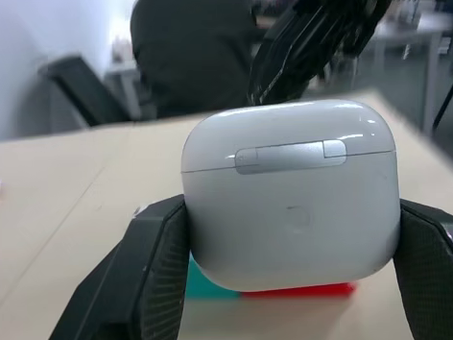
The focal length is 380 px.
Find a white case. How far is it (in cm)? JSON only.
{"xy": [292, 192], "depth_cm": 9.0}
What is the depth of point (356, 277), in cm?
9.4
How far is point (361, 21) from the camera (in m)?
0.21
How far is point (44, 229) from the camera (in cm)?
40.6
